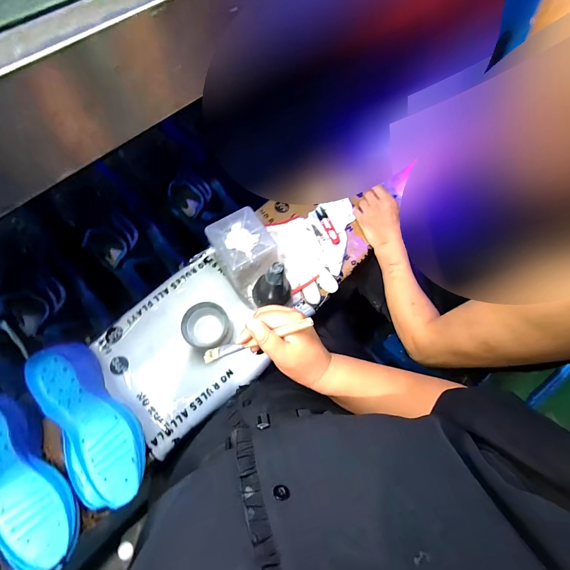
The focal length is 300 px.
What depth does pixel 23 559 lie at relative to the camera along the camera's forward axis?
416mm

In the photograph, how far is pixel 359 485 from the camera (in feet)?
0.734

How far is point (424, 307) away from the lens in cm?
53.4

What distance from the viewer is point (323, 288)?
0.610 m

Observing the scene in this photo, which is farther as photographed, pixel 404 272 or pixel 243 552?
pixel 404 272

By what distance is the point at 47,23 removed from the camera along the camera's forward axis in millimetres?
234

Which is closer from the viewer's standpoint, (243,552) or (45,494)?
(243,552)

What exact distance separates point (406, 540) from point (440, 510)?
0.029 m

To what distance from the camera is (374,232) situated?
0.628 meters

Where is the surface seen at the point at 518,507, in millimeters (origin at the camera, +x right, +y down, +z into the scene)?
(137, 131, 173)

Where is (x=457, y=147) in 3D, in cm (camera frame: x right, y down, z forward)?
(32.6, -26.0, 56.0)

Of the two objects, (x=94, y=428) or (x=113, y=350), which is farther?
(x=113, y=350)

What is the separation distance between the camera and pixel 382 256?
0.622m

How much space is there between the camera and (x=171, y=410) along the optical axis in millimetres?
513

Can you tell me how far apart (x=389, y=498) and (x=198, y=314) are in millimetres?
408

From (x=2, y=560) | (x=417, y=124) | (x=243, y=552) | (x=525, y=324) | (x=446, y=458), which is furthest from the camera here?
(x=417, y=124)

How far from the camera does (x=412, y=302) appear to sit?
541 millimetres

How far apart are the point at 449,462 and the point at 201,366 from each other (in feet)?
1.396

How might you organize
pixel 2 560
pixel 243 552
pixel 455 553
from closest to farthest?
1. pixel 455 553
2. pixel 243 552
3. pixel 2 560

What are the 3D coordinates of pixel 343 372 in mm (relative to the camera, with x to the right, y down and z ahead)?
(71, 106, 357)

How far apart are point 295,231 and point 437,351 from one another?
0.360 meters

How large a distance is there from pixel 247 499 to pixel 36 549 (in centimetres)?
43.1

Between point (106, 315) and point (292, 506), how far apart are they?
0.584 metres
